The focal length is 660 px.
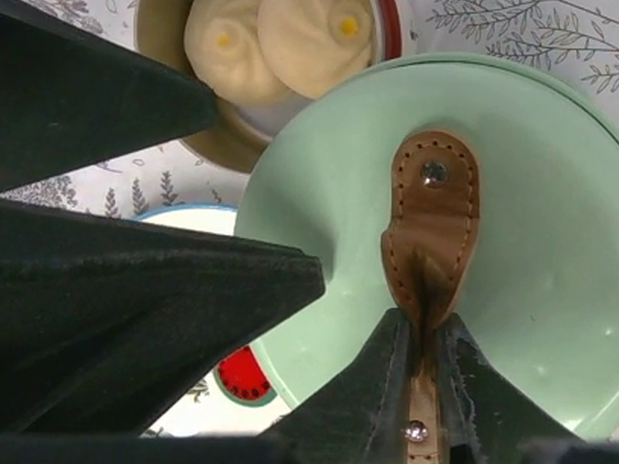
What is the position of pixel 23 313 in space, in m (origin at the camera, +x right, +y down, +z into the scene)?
(-0.043, 0.013, 0.111)

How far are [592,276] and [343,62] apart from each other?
163 mm

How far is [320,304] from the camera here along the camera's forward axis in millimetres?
157

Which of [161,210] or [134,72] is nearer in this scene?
[134,72]

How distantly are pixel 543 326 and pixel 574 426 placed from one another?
0.027m

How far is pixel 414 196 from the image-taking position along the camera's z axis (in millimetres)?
137

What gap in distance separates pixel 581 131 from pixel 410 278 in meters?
0.049

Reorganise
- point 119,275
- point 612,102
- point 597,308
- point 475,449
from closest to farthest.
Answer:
point 475,449
point 119,275
point 597,308
point 612,102

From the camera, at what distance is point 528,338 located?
0.139 m

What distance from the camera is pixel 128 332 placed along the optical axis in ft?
0.401

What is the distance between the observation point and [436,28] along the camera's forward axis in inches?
11.77

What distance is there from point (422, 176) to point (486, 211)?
0.051ft

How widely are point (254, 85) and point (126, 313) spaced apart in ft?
0.646

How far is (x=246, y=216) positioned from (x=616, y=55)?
200 millimetres

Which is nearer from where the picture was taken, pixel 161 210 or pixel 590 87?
pixel 590 87

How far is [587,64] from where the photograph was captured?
0.277 metres

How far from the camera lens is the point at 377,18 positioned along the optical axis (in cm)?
25.1

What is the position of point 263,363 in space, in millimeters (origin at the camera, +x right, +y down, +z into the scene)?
(-11, 33, 170)

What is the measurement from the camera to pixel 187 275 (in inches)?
4.83

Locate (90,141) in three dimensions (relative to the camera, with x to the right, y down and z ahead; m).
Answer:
(-0.056, -0.024, 0.185)

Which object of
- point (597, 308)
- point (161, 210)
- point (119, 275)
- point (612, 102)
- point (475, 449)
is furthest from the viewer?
point (161, 210)

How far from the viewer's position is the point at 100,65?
0.565 feet

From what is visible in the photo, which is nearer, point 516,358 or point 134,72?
point 516,358
